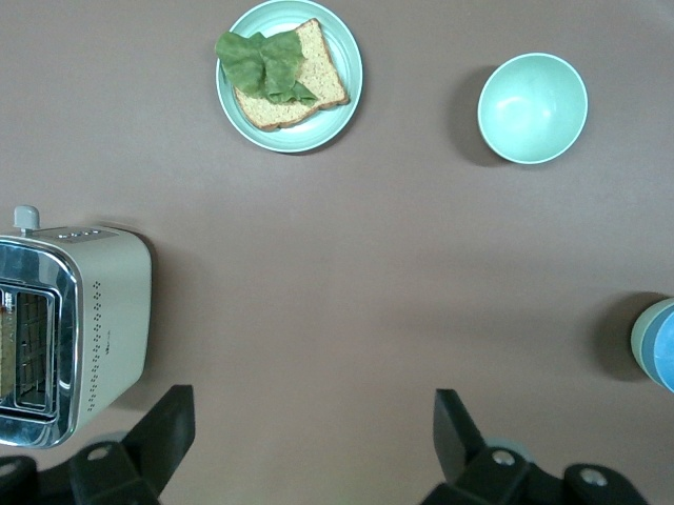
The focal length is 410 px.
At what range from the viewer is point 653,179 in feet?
1.854

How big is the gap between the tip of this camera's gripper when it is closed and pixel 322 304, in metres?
0.453

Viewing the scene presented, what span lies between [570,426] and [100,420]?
2.467 ft

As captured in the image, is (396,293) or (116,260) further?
(396,293)

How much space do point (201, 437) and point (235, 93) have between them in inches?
21.15

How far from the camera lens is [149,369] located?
2.130 ft

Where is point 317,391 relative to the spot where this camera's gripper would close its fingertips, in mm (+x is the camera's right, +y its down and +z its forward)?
(-25, 149, 475)

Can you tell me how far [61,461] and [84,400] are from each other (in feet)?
0.993

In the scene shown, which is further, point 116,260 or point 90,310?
point 116,260

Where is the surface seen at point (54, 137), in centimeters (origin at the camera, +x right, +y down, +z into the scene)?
(-42.4, -17.8, 60.0)

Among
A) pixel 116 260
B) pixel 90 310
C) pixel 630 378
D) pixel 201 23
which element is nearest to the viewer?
pixel 90 310

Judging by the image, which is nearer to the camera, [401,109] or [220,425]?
[401,109]

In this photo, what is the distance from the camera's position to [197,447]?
2.185 feet

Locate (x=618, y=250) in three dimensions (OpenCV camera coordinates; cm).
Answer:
(40.1, -0.9, 58.2)

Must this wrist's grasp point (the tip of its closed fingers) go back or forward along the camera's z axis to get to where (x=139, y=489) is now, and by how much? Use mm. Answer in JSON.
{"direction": "back", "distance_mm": 80}

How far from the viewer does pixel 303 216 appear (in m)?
0.599

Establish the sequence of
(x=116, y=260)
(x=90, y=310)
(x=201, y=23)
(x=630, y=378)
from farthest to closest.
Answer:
(x=630, y=378) → (x=201, y=23) → (x=116, y=260) → (x=90, y=310)

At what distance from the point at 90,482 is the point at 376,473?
0.647m

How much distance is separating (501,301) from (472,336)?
0.222 feet

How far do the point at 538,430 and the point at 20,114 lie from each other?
917 millimetres

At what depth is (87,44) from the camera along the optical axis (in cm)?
57.8

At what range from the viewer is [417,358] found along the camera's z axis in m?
0.622

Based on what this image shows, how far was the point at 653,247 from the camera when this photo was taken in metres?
0.579

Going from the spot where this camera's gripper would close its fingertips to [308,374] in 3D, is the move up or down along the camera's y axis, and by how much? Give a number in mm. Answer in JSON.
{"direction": "down", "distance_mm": 120}

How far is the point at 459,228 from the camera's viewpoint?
23.23 inches

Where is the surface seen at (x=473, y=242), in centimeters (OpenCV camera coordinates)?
(19.3, -2.1, 59.2)

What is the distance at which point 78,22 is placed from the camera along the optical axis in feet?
1.882
